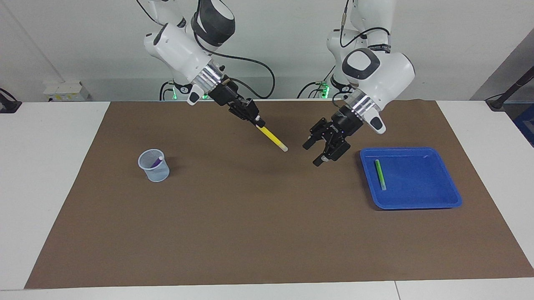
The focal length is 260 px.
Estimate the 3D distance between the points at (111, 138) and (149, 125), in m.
0.159
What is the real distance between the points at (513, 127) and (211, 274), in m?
1.460
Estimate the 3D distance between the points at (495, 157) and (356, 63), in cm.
87.8
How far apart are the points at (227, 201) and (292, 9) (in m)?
1.216
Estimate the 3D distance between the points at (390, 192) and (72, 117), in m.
1.394
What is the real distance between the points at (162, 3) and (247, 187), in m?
0.765
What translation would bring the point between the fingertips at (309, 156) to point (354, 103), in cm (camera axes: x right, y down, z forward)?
10.1, -13.6, -8.5
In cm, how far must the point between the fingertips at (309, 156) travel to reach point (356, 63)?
27.8
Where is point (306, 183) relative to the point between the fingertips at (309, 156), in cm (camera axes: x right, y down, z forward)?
3.2, 11.3, 25.4
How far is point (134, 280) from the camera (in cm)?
78.1
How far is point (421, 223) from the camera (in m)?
0.902
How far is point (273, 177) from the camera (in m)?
0.995
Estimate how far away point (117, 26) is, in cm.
155.8
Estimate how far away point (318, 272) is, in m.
0.802
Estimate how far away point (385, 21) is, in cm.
74.4
